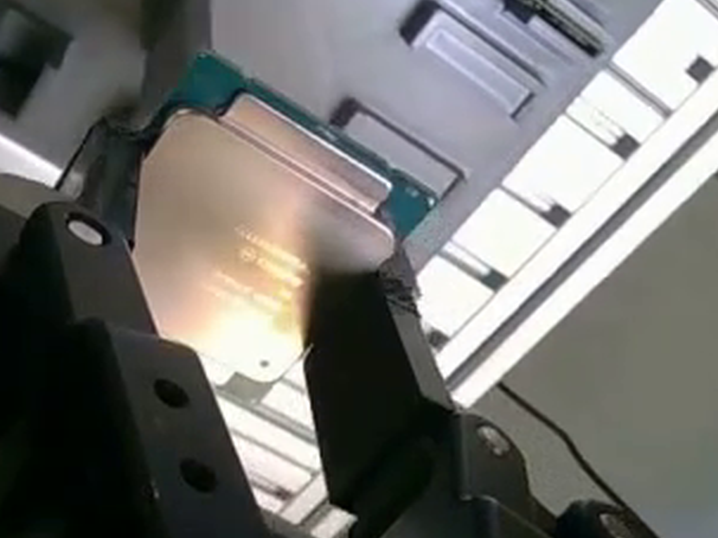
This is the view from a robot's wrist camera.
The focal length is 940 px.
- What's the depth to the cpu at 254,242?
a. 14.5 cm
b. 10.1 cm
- a
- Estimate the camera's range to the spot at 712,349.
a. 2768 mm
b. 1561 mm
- b
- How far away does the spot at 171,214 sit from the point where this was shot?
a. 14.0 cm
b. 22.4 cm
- a
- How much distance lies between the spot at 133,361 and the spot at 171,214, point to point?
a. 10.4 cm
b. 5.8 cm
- b
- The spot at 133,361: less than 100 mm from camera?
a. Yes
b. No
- a
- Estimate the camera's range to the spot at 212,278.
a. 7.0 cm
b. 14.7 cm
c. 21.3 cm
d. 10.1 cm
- b
